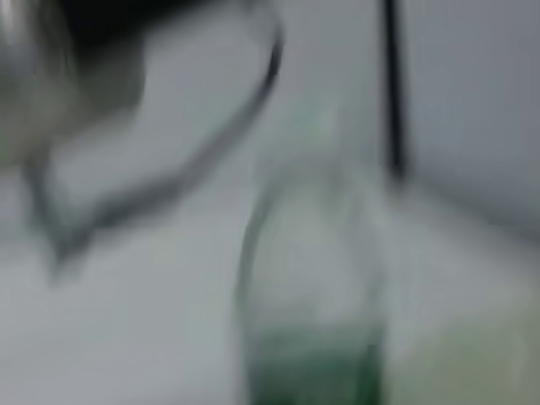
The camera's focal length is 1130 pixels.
<question>Between the surface at (164,158) and the bottle at (314,385), which is further from where the shot was taken?</question>
<answer>the surface at (164,158)</answer>
<question>How much farther off is the surface at (518,235) than the surface at (484,330) in inches? Roughly is fine.</question>
<answer>approx. 10 in</answer>
<question>What's the distance between the surface at (420,244) and the bottle at (314,385) in inches? Roughly is fine.</question>
<answer>approx. 14 in</answer>
<question>I want the one farther from the camera, the surface at (222,192) or the surface at (190,284).</question>
<answer>the surface at (222,192)</answer>
<question>From the camera, how far is the surface at (420,244) in inches? Roughly is fine.</question>
<answer>approx. 31 in</answer>
